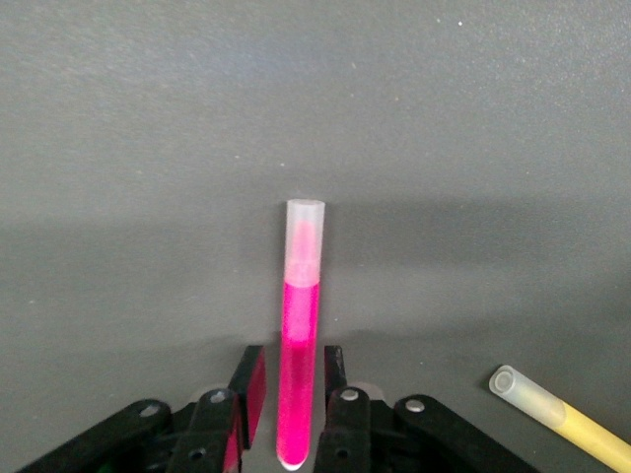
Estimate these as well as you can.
> Which horizontal and vertical shift centers the end effector on the pink marker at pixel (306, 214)?
1) 0.005 meters right / 0.073 meters down
2) 0.005 meters right / 0.073 meters up
2)
